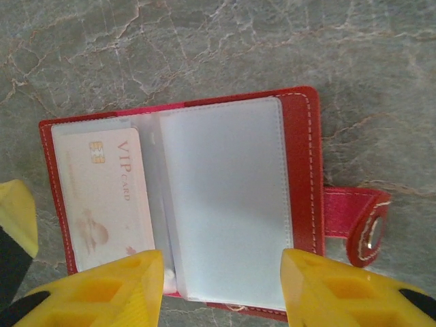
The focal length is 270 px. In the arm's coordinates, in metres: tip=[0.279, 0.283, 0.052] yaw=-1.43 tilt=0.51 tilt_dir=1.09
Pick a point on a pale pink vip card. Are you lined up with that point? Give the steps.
Pale pink vip card: at (102, 194)
Going straight down, the gripper lands at: (245, 233)
Offset right in the picture ≈ -0.079 m
Offset up in the picture ≈ 0.009 m
Picture right, in the arm's axes = (cos(yaw), sin(yaw)) = (cos(-1.43), sin(-1.43)) = (0.140, -0.990)
Picture up, in the arm's axes = (-sin(yaw), cos(yaw)) = (0.990, 0.140)
Move = offset right × picture right + offset up × picture up = -0.079 × (0.140, -0.990) + 0.009 × (0.990, 0.140) = (-0.002, 0.079) m
Goal = tip + move = (0.279, 0.283) + (-0.002, 0.079) = (0.277, 0.362) m
Length of the move = √((-0.002)² + 0.079²) = 0.079 m
Lined up (within 0.02 m)? 0.079 ≥ 0.02, so no
